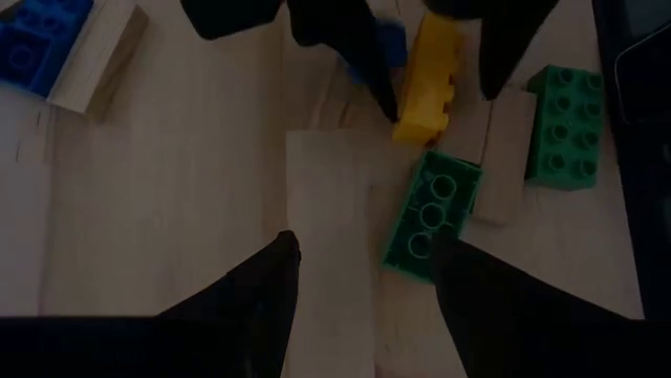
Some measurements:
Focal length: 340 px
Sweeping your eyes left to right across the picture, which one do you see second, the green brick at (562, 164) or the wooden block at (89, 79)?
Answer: The green brick.
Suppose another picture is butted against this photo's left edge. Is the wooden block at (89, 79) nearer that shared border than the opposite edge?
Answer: Yes.
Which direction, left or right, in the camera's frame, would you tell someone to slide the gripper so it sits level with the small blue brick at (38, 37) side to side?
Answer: Left.
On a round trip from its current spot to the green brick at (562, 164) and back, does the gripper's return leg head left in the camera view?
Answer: Yes.
